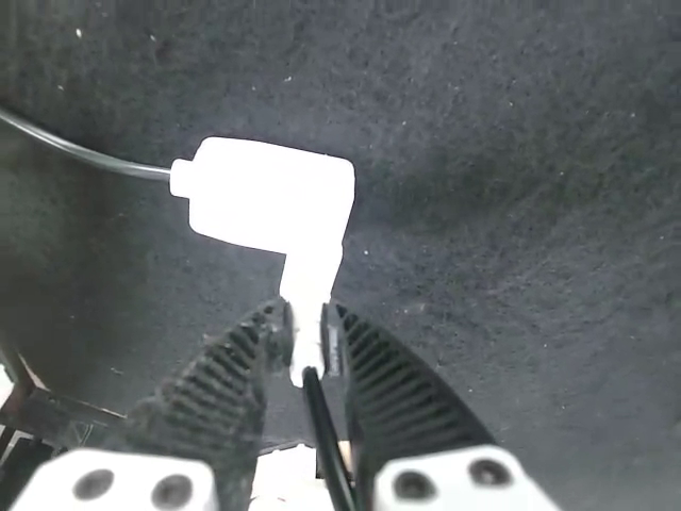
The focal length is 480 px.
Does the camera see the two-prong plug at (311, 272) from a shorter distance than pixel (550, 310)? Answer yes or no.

yes

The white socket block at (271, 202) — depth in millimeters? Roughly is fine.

approximately 145 mm

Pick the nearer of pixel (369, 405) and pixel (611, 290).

pixel (369, 405)

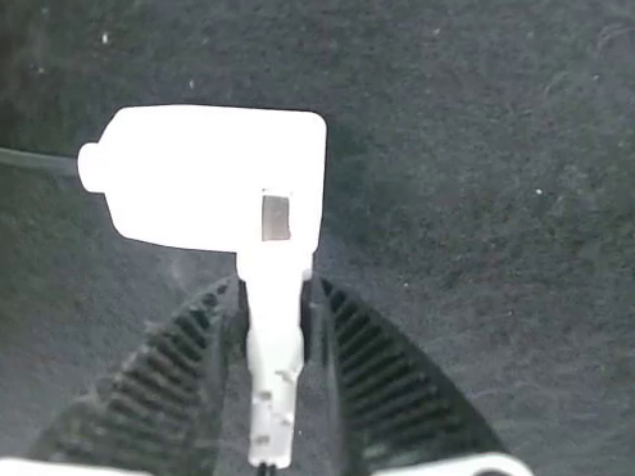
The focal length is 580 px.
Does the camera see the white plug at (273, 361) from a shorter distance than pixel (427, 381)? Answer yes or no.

no

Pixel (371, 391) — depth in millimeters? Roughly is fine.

approximately 96 mm

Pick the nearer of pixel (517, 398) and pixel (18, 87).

pixel (18, 87)

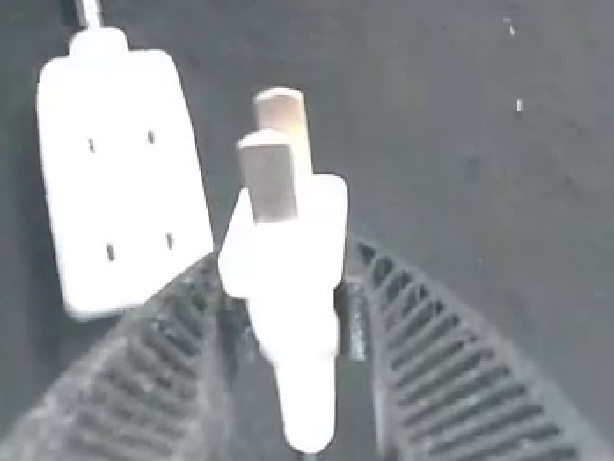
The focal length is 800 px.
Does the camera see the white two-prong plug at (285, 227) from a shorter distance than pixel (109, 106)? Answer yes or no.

yes

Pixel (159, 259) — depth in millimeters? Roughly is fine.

approximately 166 mm

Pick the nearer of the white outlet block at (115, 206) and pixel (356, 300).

pixel (356, 300)

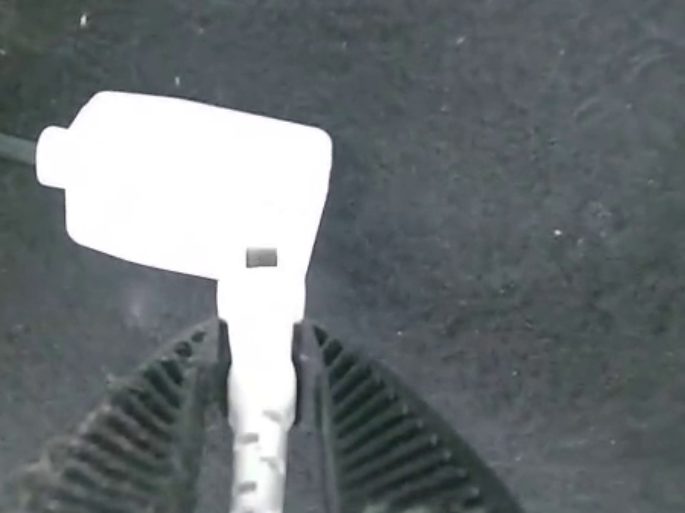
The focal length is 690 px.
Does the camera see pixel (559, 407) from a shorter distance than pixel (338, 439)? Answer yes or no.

no

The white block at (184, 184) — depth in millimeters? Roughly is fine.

approximately 129 mm

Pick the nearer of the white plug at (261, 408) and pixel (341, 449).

pixel (341, 449)

